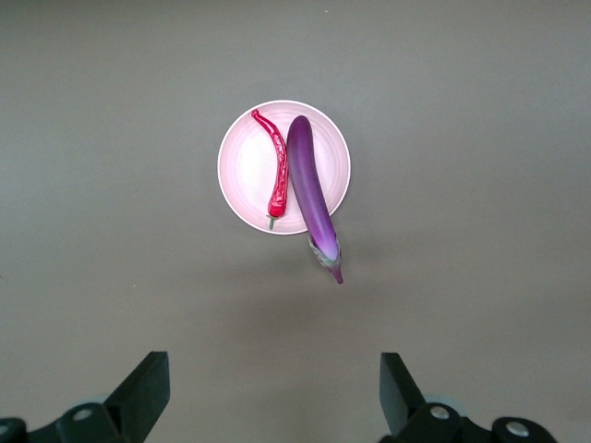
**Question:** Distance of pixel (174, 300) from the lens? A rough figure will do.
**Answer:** Close to 58 cm.

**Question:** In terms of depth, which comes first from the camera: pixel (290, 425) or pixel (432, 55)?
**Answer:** It looks like pixel (432, 55) is nearer.

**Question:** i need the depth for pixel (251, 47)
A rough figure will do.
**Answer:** About 53 cm.

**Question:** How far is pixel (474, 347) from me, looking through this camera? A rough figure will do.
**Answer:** 59 cm from the camera.

